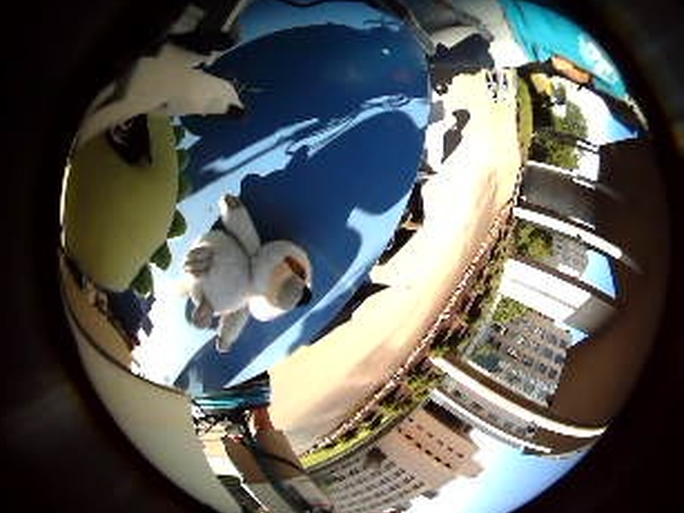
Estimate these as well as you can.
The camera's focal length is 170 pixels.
> Looking at this photo, would you say the point at column 448, row 168 is nearer to the camera than the point at column 482, row 279?
Yep
> Does the point at column 489, row 197 or the point at column 457, row 157 sit farther from the camera?
point at column 489, row 197
> Can you tell if the point at column 433, row 257 is more than 3 m away from the camera?
Nope
